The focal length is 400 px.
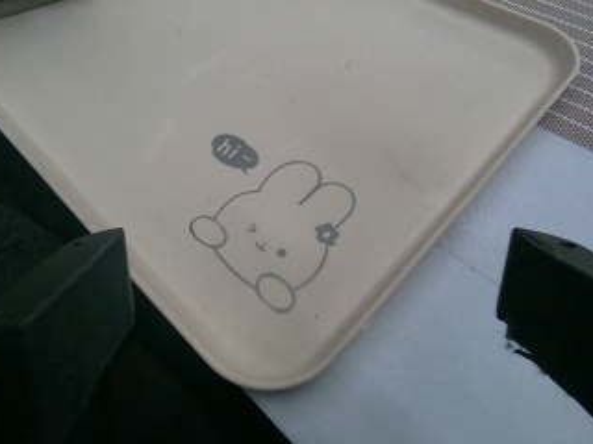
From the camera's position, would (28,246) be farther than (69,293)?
Yes

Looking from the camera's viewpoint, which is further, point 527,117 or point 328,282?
point 527,117

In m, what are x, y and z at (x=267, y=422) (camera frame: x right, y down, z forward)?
(-0.012, 0.082, 0.164)

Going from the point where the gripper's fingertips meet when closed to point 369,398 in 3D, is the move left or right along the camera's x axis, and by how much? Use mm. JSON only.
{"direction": "right", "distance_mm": 26}

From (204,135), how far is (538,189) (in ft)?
0.59

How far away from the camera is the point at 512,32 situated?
25.4cm

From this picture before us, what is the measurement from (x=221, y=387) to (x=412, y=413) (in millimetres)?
79

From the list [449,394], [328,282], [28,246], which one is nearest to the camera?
[449,394]

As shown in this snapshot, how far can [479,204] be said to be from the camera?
0.20 metres

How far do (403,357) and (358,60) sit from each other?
7.11 inches

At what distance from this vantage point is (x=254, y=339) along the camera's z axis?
175 mm

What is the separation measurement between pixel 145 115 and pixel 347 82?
0.13m

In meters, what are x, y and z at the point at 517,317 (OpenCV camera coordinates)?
(0.051, 0.022, 0.094)

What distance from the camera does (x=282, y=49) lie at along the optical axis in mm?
265

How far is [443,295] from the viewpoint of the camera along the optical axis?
18.3cm

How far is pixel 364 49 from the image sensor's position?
10.24 inches

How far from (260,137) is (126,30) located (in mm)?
149

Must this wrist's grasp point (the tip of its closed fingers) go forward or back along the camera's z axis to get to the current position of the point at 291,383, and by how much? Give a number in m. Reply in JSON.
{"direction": "forward", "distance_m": 0.046}

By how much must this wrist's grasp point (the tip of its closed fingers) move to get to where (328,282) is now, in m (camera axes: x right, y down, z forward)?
(0.011, 0.021, 0.073)

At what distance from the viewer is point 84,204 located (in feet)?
0.70

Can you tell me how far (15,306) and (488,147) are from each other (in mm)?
221

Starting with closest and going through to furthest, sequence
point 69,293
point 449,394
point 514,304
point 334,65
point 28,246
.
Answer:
point 69,293
point 514,304
point 449,394
point 28,246
point 334,65

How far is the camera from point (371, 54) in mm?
257

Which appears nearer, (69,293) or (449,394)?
(69,293)

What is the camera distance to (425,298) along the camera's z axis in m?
0.18

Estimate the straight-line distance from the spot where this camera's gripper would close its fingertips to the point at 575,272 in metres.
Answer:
0.06

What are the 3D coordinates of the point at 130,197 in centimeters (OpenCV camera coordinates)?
(-9.0, -1.4, 21.5)
